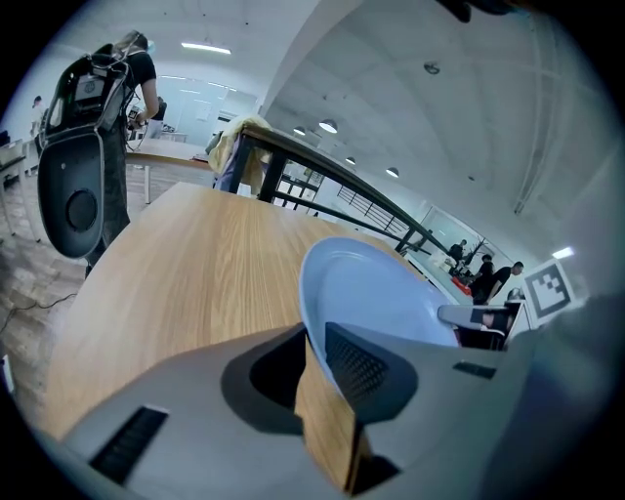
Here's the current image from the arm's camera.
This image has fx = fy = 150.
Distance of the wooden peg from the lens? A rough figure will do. No wooden peg in this image.
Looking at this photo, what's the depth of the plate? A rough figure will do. 0.2 m.
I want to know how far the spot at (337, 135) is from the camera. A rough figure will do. 5.0 m.
